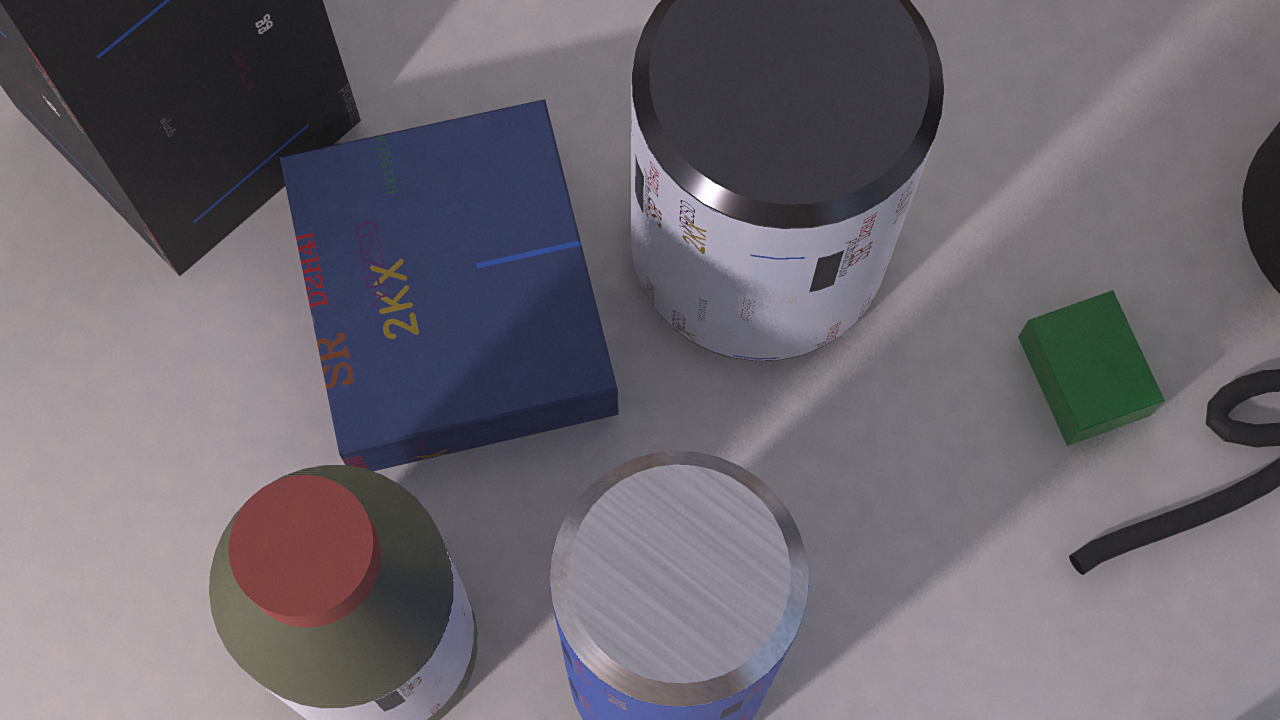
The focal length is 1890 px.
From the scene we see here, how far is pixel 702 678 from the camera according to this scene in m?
0.377

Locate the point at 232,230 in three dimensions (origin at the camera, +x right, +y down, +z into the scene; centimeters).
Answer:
(-11.8, -3.8, 54.7)

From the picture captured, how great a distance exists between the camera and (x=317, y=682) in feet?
1.366

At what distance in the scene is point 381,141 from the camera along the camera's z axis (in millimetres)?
530

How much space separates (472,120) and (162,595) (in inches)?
6.17

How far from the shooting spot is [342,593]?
38.9 centimetres

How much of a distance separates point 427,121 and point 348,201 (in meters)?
0.048

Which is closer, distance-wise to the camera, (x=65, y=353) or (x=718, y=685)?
(x=718, y=685)

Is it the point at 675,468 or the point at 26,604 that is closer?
the point at 675,468

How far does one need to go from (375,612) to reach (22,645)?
0.153m

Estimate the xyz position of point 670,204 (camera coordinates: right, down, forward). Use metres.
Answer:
(0.007, -0.037, 0.455)

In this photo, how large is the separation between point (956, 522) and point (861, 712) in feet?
0.195

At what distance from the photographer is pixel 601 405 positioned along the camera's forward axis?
1.702 feet

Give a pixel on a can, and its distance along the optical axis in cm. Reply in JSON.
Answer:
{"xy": [776, 163], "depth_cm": 43.7}

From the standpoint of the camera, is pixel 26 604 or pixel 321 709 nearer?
pixel 321 709

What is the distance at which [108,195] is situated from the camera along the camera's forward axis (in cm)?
53.1

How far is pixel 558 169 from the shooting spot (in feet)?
1.731

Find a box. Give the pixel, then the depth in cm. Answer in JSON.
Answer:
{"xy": [448, 287], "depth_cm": 51.7}

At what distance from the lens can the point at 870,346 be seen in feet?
1.769
